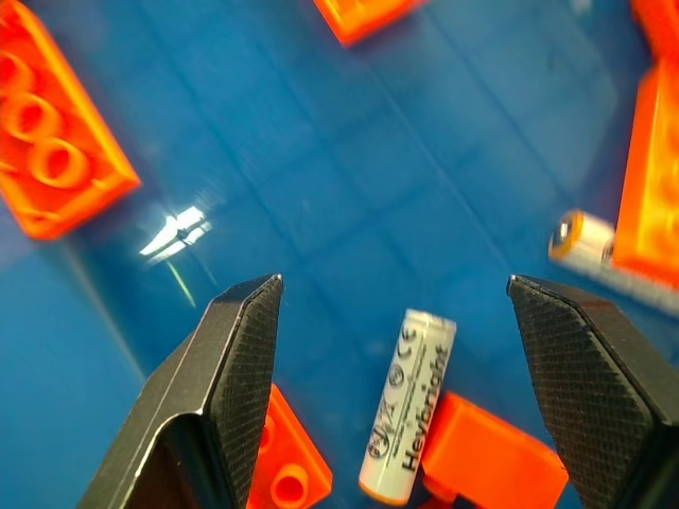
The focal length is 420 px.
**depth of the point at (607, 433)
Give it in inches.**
2.5 in

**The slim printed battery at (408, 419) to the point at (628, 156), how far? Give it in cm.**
10.6 cm

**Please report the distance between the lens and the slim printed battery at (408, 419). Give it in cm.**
11.1 cm

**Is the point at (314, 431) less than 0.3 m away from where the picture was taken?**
yes

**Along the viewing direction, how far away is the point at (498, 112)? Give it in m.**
0.135 m

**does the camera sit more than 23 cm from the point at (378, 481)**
no

